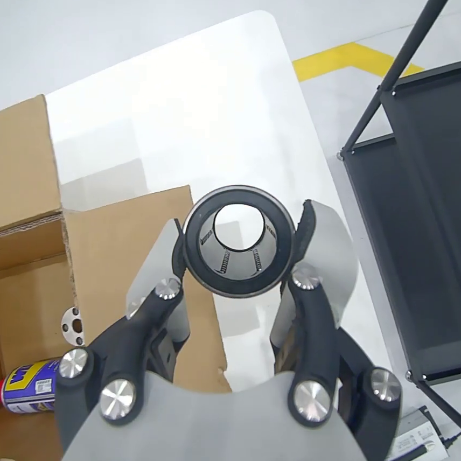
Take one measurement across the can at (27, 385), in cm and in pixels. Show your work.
Real size ≈ 6.1 cm
Endpoints: (25, 365), (30, 412)
Size in the image = sqrt((30 - 25)^2 + (412 - 365)^2) = 47 px
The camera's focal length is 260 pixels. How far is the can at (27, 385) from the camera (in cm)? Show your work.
Distance from the camera = focal length * real size / size in the image = 260 * 6.1 / 47 = 33.7 cm
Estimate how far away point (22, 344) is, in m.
0.398
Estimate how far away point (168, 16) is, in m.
1.165
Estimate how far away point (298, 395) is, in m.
0.057
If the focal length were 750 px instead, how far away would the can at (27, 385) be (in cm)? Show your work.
Distance from the camera = focal length * real size / size in the image = 750 * 6.1 / 47 = 97.3 cm
